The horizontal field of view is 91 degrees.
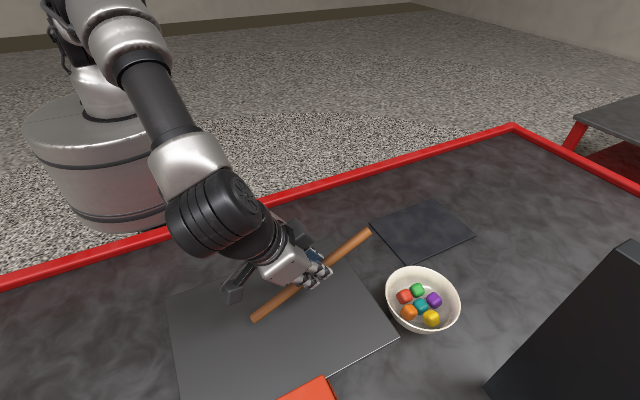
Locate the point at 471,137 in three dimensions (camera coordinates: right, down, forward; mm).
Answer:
(537, -222, 1120)

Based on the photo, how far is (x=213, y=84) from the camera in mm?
3760

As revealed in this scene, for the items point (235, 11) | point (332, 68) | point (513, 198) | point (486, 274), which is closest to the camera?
point (486, 274)

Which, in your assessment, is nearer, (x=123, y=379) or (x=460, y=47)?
(x=123, y=379)

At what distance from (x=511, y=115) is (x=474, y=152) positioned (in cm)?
267.9

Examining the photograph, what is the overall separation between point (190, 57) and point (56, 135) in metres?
4.467

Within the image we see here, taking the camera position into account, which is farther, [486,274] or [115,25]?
[486,274]

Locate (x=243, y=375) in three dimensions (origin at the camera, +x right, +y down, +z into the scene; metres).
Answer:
(-0.121, 0.278, 0.500)

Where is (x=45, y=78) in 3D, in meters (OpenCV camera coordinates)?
(-3.328, -1.473, 3.831)

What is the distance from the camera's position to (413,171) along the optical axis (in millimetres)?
1002

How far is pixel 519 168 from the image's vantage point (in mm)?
1023

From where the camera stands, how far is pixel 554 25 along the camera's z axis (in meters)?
5.435

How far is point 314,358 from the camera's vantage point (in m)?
0.522

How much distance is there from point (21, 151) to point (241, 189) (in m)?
3.337

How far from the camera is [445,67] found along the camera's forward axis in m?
4.332

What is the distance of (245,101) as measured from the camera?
341.2cm

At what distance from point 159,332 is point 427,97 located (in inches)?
142.16

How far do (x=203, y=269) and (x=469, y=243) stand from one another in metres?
0.634

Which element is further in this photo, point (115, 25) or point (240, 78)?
point (240, 78)

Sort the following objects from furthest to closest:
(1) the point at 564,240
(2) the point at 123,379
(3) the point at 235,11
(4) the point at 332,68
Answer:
(3) the point at 235,11, (4) the point at 332,68, (1) the point at 564,240, (2) the point at 123,379

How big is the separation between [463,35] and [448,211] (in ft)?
19.858

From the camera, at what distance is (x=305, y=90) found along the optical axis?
12.014 feet

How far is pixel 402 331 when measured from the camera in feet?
1.985
